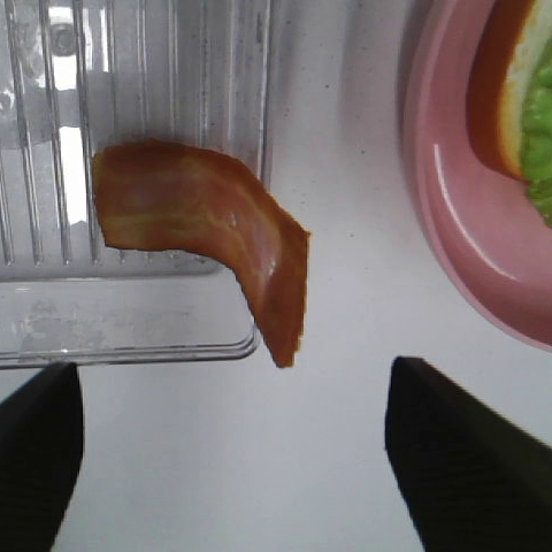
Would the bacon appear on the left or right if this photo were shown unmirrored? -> left
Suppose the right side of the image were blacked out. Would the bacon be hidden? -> no
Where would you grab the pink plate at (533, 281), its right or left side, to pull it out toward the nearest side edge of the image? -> right
